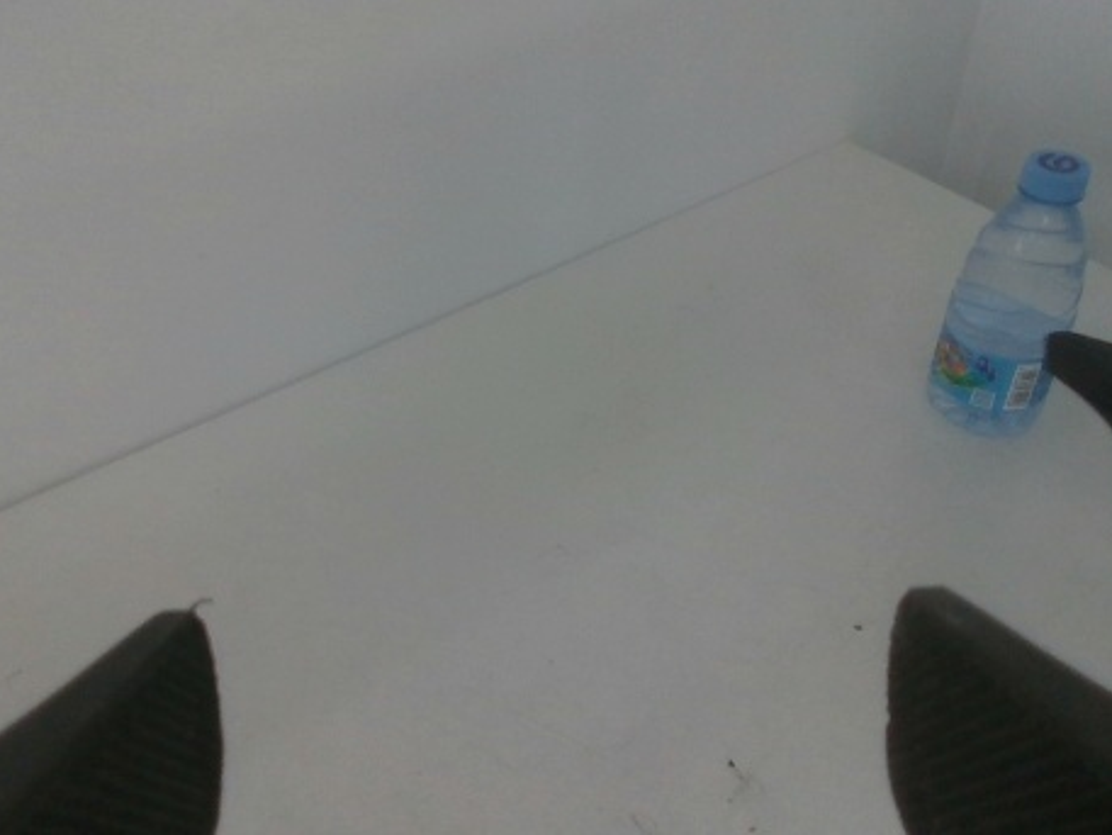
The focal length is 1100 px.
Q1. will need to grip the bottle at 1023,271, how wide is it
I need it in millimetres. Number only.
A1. 61

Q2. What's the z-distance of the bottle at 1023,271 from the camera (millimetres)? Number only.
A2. 561

